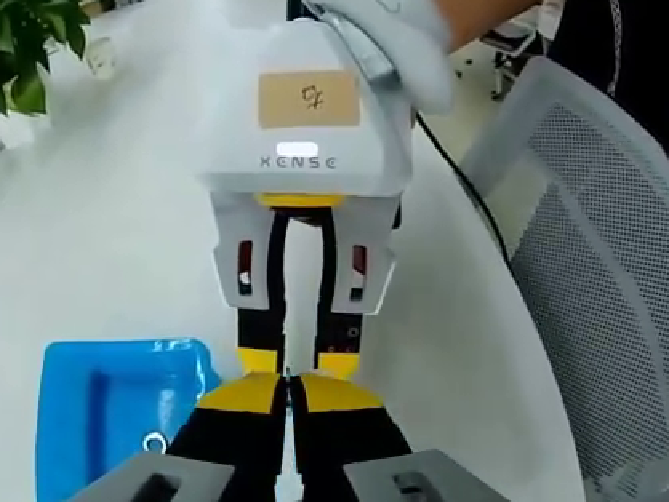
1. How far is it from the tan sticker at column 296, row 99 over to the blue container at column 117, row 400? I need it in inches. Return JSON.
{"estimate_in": 9}
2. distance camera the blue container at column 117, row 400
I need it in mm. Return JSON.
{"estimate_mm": 201}
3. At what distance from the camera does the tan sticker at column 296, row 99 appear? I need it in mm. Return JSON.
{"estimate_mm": 80}
